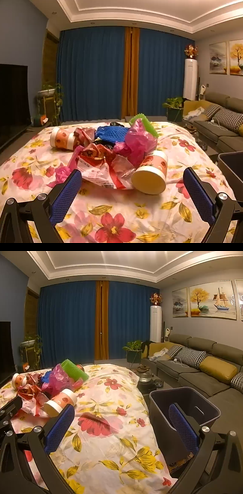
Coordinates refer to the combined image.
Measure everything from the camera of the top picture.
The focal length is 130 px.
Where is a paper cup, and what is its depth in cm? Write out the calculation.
Position in the image: (151, 176)
Edge pixels: (135, 171), (166, 173)
Span in pixels = √((166 − 135)² + (173 − 171)²) = 31 px
True span ≈ 6.3 cm
Depth = focal length × true span ÷ span in pixels = 130 × 6.3 ÷ 31 = 26.4 cm
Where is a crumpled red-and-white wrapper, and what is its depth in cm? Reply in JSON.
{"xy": [102, 169], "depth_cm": 27.4}
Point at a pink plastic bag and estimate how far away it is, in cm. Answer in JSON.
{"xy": [138, 141], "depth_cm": 31.5}
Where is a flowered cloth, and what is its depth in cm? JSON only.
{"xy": [113, 222], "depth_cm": 20.0}
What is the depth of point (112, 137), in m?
0.383
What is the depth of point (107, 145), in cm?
37.6
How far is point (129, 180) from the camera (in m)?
0.273
